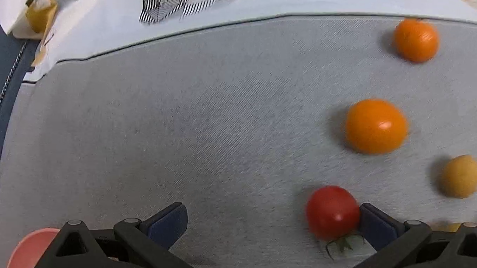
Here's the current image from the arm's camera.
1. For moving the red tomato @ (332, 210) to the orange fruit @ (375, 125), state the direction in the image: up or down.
Up
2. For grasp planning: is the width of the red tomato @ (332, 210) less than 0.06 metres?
Yes
